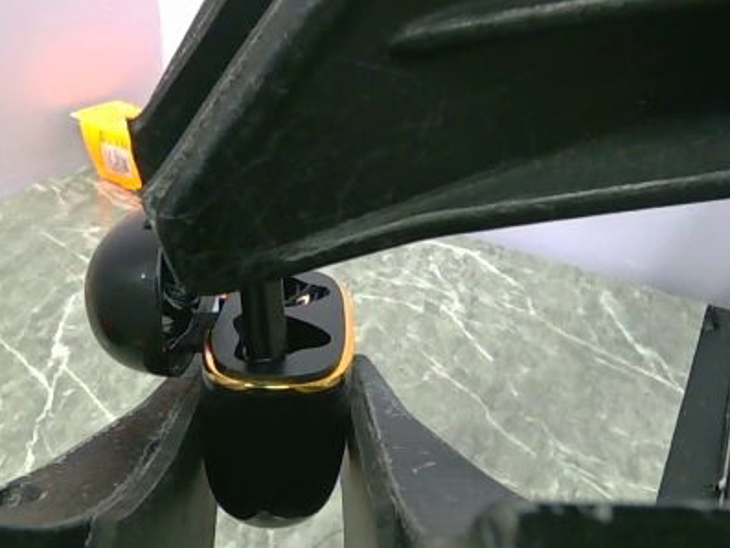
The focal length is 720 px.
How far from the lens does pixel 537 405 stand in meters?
0.536

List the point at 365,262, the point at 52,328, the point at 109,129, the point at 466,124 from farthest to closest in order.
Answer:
the point at 109,129 → the point at 365,262 → the point at 52,328 → the point at 466,124

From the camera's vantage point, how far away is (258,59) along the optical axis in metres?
0.073

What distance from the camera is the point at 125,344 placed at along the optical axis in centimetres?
9.6

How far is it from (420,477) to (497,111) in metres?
0.043

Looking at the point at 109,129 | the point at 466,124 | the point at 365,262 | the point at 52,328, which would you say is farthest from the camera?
the point at 109,129

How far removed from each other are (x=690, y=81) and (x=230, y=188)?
0.055m

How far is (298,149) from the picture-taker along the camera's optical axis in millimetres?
77

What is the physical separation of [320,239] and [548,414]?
0.475 meters

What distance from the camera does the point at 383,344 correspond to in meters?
0.586

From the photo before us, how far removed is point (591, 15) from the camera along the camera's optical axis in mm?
73

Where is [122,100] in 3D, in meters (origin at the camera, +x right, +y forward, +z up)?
(-0.306, 0.888, 0.219)

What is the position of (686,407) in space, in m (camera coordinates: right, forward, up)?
(0.240, 0.552, -0.100)

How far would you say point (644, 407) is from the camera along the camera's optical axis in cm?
54.2

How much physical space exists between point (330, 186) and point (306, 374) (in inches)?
1.36

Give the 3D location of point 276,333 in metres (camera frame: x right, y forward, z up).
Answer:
(-0.013, 0.106, -0.009)

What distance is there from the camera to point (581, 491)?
46.5 cm

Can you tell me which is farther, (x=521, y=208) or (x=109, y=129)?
(x=109, y=129)

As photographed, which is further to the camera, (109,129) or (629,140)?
(109,129)

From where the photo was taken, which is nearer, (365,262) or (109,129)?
(365,262)

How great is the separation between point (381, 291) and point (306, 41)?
1.930 ft

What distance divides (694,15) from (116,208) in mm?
754

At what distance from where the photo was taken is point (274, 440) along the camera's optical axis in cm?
10.9
